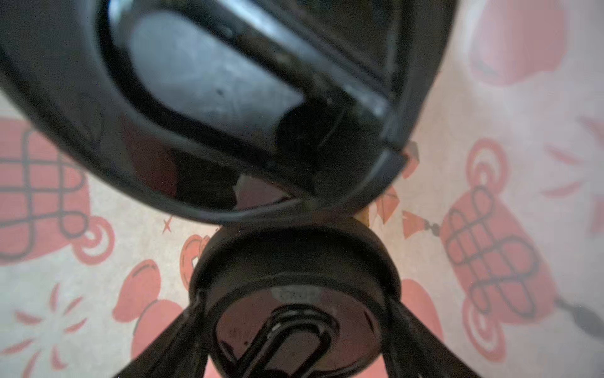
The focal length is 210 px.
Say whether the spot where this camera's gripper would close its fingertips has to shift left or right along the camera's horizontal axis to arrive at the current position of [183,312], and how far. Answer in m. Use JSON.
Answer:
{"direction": "left", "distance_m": 0.040}

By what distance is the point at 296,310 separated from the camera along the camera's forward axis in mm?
79

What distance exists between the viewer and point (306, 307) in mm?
79

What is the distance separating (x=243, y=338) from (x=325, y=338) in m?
0.032

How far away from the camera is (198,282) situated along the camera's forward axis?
0.300 ft

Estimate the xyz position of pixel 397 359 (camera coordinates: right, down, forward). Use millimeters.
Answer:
(40, 65, 81)

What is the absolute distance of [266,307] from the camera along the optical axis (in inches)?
3.11

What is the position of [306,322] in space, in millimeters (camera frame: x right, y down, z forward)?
(5, 50, 78)

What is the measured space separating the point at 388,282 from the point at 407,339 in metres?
0.023

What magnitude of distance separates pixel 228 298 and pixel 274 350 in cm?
2.8

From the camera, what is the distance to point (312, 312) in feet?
0.259

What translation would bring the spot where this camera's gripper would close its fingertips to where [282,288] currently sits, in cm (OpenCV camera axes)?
(-0.3, -1.4, -1.8)

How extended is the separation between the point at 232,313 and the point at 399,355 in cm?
6.4

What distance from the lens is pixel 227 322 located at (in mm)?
80

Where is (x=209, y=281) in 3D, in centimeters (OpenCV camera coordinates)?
(-3.6, 4.1, 9.0)

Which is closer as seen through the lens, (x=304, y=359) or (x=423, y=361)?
(x=423, y=361)

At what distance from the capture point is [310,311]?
0.079 meters

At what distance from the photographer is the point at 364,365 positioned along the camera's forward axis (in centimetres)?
8.9

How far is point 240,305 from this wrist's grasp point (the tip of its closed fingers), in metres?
0.026

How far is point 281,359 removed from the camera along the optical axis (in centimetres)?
8.3

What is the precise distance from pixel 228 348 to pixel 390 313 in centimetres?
6.6

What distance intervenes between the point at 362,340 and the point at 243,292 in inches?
2.02
